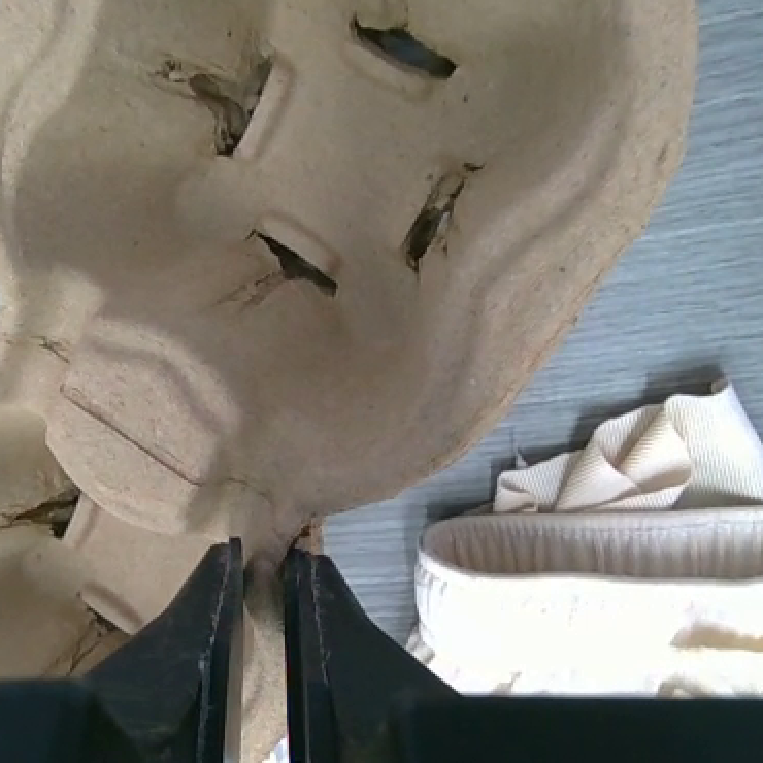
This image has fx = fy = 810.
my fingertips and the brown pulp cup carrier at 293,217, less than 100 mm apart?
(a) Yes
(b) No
a

